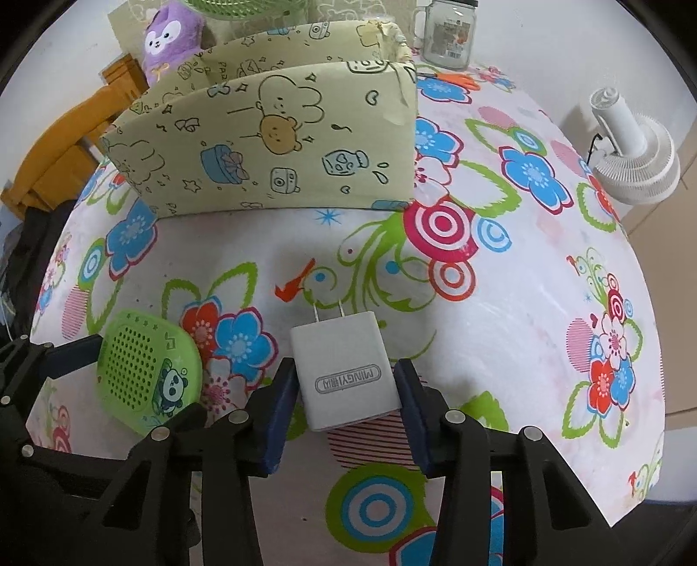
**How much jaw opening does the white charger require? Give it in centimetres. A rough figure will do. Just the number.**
4

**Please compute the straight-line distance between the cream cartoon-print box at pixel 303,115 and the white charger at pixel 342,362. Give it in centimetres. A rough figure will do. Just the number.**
11

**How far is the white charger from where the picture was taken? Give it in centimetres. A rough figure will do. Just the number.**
11

